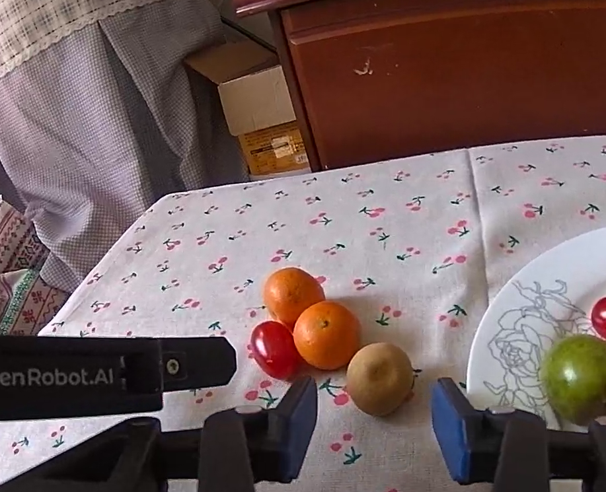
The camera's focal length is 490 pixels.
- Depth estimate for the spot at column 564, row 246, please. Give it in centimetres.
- It's roughly 21.4 cm from the lens.
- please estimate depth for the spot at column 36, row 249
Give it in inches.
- About 21.6 in from the camera.
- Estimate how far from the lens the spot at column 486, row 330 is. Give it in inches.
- That's 7.2 in.
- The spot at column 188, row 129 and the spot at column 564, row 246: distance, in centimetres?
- My estimate is 47.0 cm.
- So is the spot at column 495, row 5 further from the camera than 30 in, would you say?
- no
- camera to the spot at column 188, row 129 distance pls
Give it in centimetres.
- Maybe 57.5 cm.
